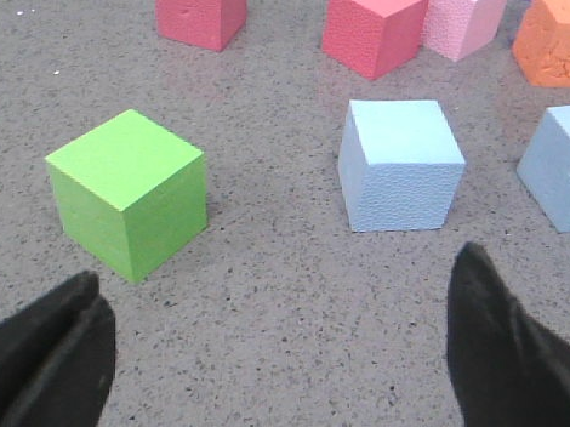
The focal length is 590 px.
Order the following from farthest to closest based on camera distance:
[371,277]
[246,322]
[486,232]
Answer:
[486,232] → [371,277] → [246,322]

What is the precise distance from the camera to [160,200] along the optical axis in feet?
1.045

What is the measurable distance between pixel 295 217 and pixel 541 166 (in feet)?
0.556

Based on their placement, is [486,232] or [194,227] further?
[486,232]

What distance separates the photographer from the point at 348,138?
38.2 cm

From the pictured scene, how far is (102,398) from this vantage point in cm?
10.5

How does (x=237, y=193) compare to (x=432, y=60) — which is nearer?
(x=237, y=193)

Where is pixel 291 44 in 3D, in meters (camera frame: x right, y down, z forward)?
(0.006, -0.152, 0.530)

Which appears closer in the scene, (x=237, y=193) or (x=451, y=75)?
(x=237, y=193)

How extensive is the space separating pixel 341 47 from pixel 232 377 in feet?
1.014

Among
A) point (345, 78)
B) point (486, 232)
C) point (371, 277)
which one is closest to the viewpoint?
point (371, 277)

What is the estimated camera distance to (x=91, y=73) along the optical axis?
1.568ft

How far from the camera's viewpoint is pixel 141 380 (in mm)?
303

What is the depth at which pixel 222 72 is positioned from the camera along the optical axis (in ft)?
1.616

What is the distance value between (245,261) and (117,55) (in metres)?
0.245

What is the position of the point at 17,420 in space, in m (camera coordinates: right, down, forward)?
(-0.034, 0.026, 0.078)

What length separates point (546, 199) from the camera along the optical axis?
39.7cm

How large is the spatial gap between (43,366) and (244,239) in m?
0.283

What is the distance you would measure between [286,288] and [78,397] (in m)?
0.254

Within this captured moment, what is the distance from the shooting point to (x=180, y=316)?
32.9 centimetres

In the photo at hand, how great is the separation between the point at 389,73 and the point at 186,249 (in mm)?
254

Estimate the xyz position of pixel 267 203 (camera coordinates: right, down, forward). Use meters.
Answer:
(-0.012, -0.007, 0.392)

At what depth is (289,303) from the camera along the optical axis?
0.339 metres
